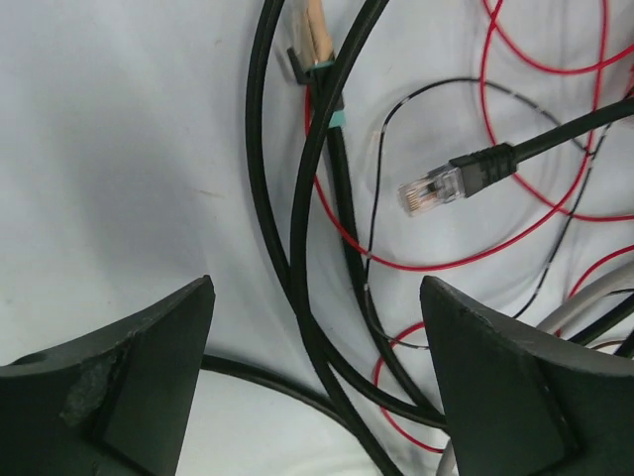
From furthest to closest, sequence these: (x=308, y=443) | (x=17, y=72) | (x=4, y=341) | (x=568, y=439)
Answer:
(x=308, y=443), (x=4, y=341), (x=17, y=72), (x=568, y=439)

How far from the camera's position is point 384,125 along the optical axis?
0.152m

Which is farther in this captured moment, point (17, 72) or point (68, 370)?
point (17, 72)

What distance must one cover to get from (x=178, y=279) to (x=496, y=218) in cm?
13.8

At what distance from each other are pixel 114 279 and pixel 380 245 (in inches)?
4.32

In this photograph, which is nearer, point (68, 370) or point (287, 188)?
point (68, 370)

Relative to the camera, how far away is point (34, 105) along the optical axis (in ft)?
0.447

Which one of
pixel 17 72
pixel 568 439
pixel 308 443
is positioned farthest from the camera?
pixel 308 443

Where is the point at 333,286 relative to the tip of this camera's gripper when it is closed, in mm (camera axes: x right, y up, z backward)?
(7, -2, -17)

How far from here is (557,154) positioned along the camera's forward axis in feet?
0.539

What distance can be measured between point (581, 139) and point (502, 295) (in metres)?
0.075

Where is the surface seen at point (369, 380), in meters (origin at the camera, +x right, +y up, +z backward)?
(0.023, -0.065, -0.180)

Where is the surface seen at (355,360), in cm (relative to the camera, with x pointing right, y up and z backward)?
(1.6, -5.5, -17.7)

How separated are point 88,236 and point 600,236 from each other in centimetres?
22.1

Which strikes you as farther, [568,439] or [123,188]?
[123,188]

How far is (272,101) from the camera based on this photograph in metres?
0.145

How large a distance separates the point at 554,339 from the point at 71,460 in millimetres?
101

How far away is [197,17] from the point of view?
136 mm

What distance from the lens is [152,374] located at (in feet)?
0.315

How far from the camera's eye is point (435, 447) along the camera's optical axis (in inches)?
7.60

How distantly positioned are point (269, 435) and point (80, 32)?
7.12 inches

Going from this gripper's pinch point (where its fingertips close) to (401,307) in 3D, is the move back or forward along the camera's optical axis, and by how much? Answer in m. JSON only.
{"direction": "forward", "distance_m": 0.024}

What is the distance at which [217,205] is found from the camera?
0.153 meters

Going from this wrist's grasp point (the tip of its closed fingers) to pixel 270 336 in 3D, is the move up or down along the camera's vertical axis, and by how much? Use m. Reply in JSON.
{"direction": "down", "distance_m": 0.024}

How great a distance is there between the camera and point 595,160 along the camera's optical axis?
167 millimetres

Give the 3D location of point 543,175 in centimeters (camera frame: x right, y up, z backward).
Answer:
(9.6, 2.8, -16.6)

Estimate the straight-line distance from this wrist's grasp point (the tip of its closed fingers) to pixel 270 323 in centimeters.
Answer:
3.2
